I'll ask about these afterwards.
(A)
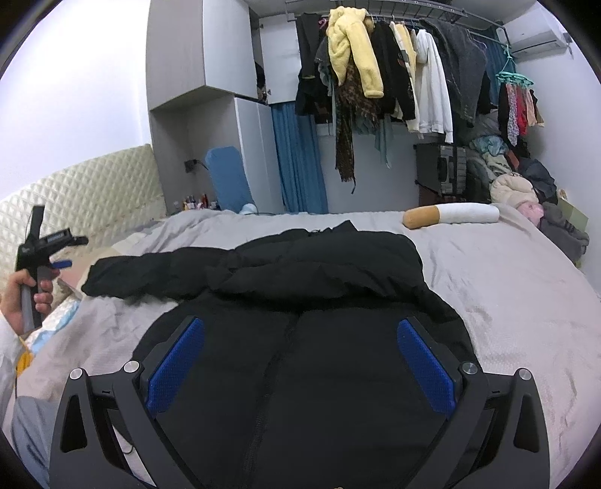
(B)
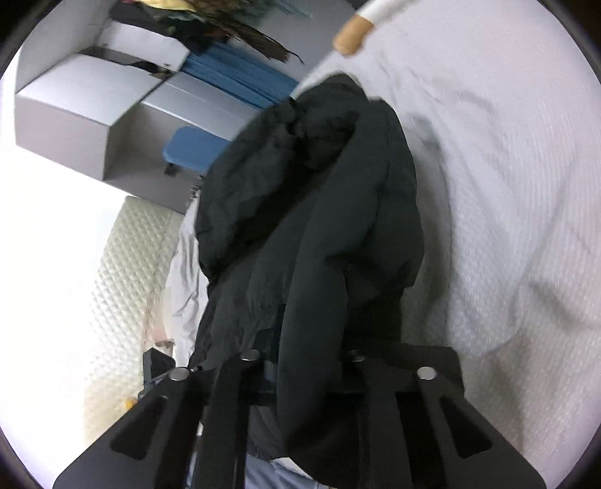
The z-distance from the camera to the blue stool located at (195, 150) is 115.2cm.
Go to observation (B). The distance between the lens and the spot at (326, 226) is 11.3cm.
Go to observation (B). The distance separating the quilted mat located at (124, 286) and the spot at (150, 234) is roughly 36.0cm.
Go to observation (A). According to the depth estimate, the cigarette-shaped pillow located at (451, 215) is 69.8cm from the camera.
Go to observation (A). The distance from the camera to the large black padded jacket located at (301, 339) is 32.8cm.
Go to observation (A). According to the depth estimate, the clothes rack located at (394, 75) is 89.8cm from the camera.
